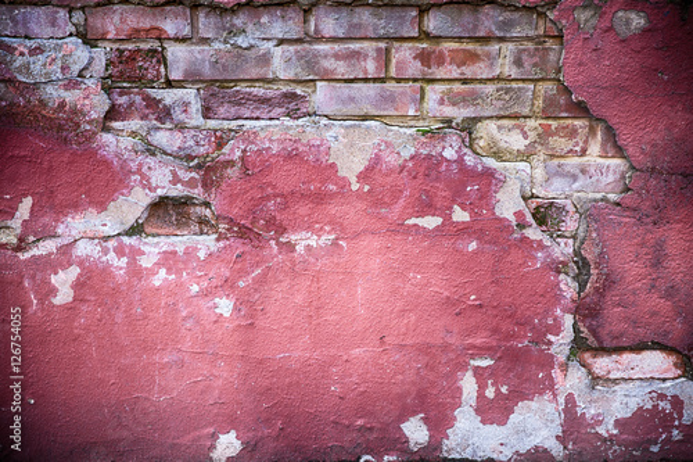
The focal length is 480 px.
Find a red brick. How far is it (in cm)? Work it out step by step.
Position in the image: (331, 61)
Edge pixels: (279, 63), (384, 61)
Apparent size = sqrt((384 - 279)^2 + (63 - 61)^2) = 105 px
True size: about 21.1 cm
Depth = focal length * true size / apparent size = 480 * 21.1 / 105 = 96.5 cm
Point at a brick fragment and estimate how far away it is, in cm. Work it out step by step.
Position in the image: (531, 139)
Edge pixels: (473, 140), (588, 138)
Apparent size = sqrt((588 - 473)^2 + (140 - 138)^2) = 115 px
True size: about 23.5 cm
Depth = focal length * true size / apparent size = 480 * 23.5 / 115 = 98.1 cm
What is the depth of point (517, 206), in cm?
98.3
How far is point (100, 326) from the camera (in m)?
1.012
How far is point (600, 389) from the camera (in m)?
1.017
